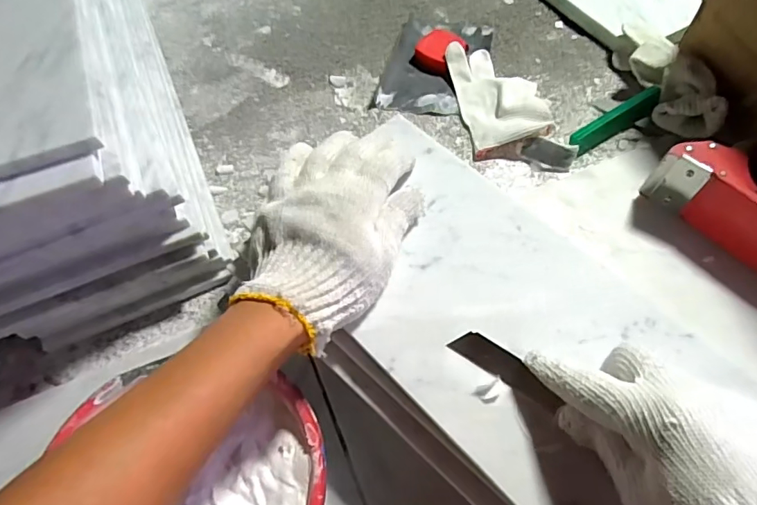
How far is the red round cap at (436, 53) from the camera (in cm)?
57.1
